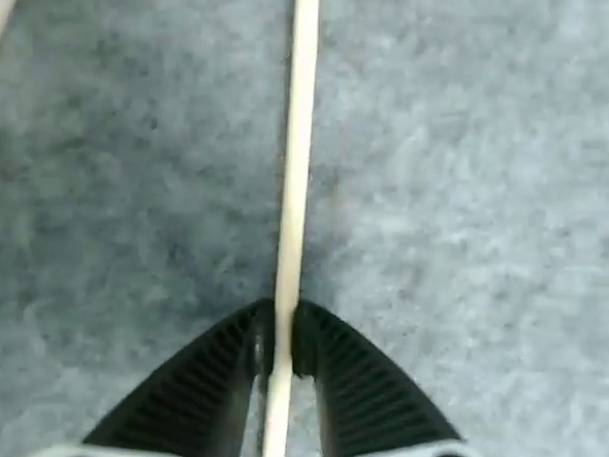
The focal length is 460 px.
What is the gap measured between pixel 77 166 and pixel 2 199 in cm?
2.0

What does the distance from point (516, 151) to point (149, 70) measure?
9.1 cm

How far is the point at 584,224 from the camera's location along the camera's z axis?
0.377 feet

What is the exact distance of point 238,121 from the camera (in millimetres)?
114

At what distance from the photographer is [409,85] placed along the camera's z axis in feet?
0.37

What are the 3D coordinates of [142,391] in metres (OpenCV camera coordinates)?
(-0.031, 0.031, 0.089)

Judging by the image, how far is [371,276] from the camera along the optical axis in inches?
4.59

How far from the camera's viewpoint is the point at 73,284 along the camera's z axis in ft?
0.38

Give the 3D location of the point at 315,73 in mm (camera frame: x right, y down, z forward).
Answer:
(3, -37, 112)

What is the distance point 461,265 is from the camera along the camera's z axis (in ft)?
0.38

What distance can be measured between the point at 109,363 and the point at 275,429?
45 millimetres

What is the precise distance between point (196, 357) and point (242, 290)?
0.02m

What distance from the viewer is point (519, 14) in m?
0.11

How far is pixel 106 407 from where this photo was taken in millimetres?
120

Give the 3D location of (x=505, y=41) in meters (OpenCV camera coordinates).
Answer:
(0.048, -0.045, 0.111)

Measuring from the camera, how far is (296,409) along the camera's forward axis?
119 mm
